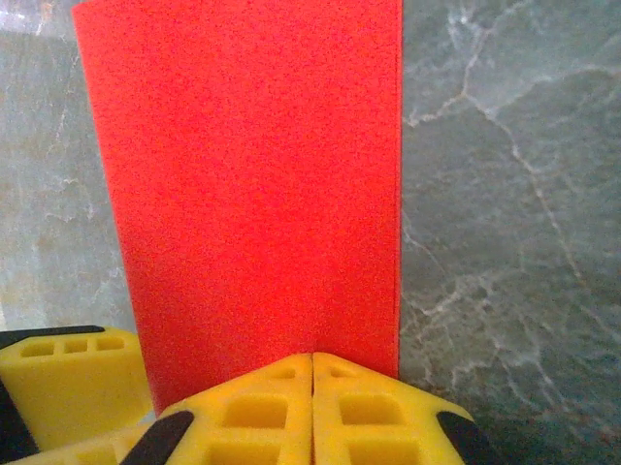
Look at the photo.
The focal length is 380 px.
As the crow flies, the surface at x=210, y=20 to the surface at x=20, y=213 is 303 mm.
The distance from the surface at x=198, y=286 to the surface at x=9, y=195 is 317 mm.
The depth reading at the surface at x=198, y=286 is 117 mm.
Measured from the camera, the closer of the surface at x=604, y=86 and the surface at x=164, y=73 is the surface at x=604, y=86.
